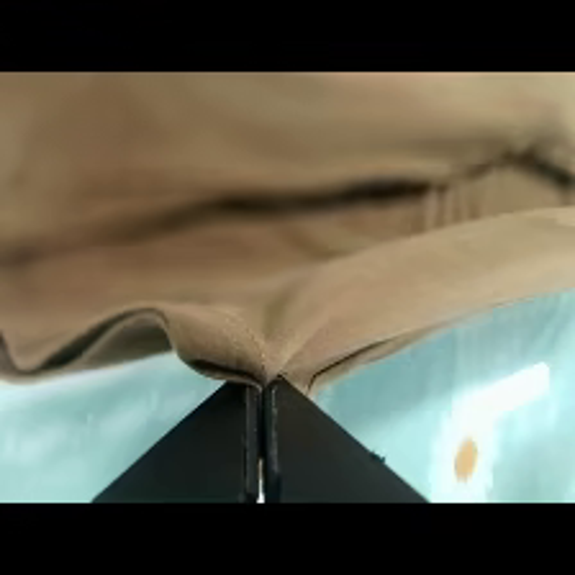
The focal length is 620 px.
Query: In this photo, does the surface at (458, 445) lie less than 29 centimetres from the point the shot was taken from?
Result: nope
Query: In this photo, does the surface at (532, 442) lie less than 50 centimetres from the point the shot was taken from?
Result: nope
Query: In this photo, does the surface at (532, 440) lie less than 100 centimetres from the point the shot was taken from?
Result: yep
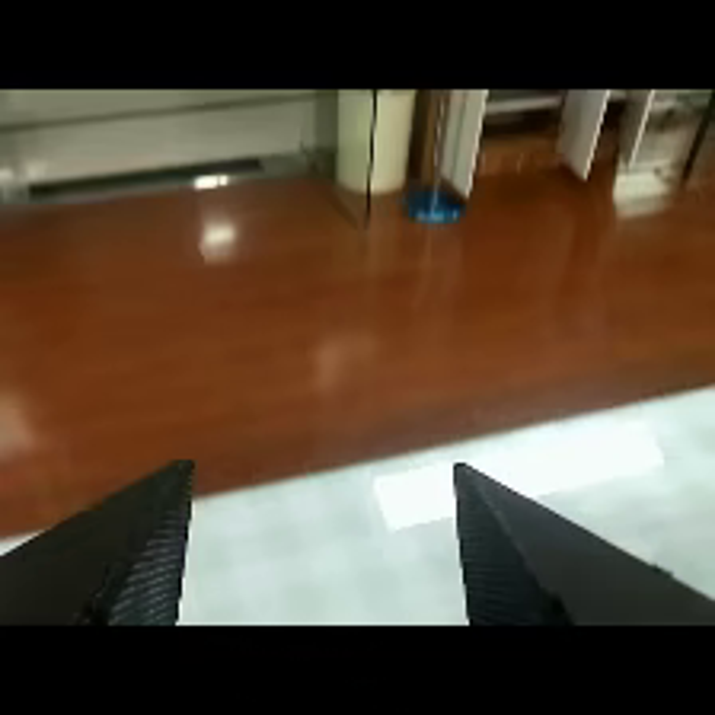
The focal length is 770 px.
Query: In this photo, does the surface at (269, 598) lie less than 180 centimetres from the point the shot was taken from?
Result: yep
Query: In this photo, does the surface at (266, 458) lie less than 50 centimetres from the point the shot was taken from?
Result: nope
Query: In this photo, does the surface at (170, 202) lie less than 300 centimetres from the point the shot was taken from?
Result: yep
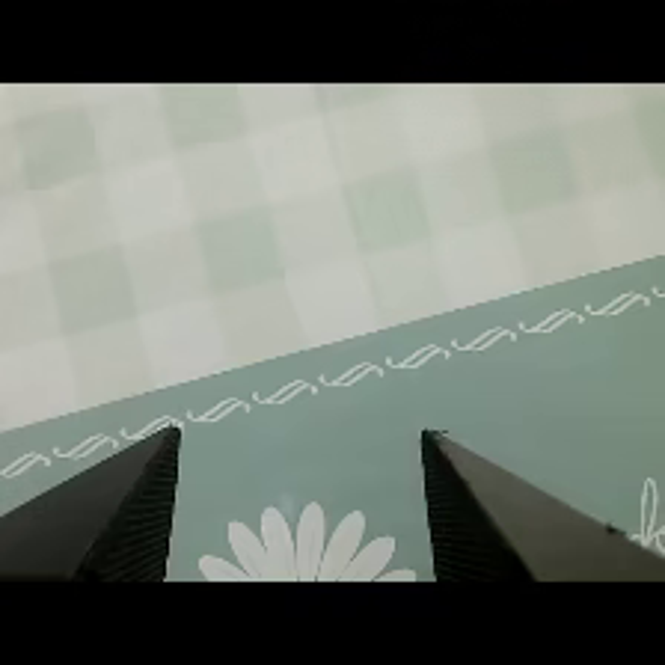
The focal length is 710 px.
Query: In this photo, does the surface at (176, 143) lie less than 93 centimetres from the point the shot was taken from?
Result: yep
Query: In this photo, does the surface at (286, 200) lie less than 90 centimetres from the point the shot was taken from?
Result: yep
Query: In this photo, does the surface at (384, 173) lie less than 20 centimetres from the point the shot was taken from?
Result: nope
